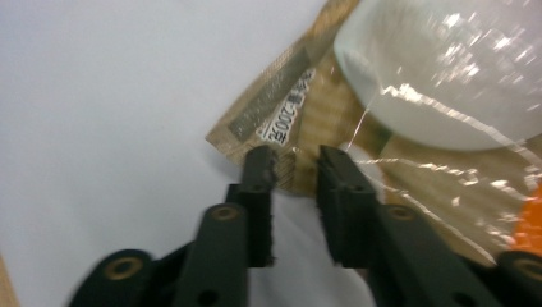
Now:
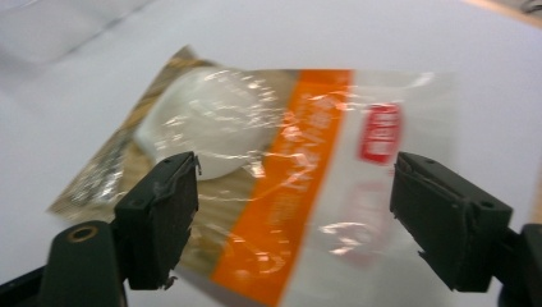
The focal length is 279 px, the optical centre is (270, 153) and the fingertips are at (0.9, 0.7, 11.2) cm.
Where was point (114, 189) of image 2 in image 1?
[287, 128]
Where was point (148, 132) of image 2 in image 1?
[354, 51]
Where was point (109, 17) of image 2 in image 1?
out of view
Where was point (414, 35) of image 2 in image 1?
out of view
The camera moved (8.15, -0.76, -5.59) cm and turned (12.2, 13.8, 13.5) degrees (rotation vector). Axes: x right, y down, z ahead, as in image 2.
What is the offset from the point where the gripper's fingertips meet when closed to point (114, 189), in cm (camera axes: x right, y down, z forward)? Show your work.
Same point in image 1: (287, 128)
Lens distortion: small
Without the rotation = (287, 128) rotated by (-12.2, -13.8, -13.5) degrees = (220, 192)
Disparity in x = 220 - 114 = 106 px
Pixels from centre = 220 - 270 = -50 px
Depth = (focal length * move right - pixels from centre * move ahead) / disparity = (279 * 8.15 - (-50) * (-5.59)) / 106 = (2273.85 - 279.5) / 106 = 1994.35 / 106 = 18.8 cm
Right of the camera = (x - centre x) * depth / focal length = (114 - 270) * 18.8 / 279 = -10.5 cm
Down from the camera = (y - centre y) * depth / focal length = (189 - 153) * 18.8 / 279 = 2.4 cm
Offset = (right, down, depth) - fingertips = (-10.5, 2.4, 18.8) - (0.9, 0.7, 11.2) = (-11.4, 1.7, 7.6) cm
Between the fingers? no
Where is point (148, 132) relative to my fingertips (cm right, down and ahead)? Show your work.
Same point in image 1: (354, 51)
Lens distortion: small
Without the rotation = (354, 51) rotated by (-12.2, -13.8, -13.5) degrees = (265, 109)
Disparity in x = 265 - 148 = 117 px
Pixels from centre = 265 - 270 = -5 px
Depth = (focal length * move right - pixels from centre * move ahead) / disparity = (279 * 8.15 - (-5) * (-5.59)) / 117 = (2273.85 - 27.95) / 117 = 2245.9 / 117 = 19.2 cm
Right of the camera = (x - centre x) * depth / focal length = (148 - 270) * 19.2 / 279 = -8.4 cm
Down from the camera = (y - centre y) * depth / focal length = (132 - 153) * 19.2 / 279 = -1.4 cm
Offset = (right, down, depth) - fingertips = (-8.4, -1.4, 19.2) - (0.9, 0.7, 11.2) = (-9.3, -2.1, 8.0) cm
Between the fingers? no
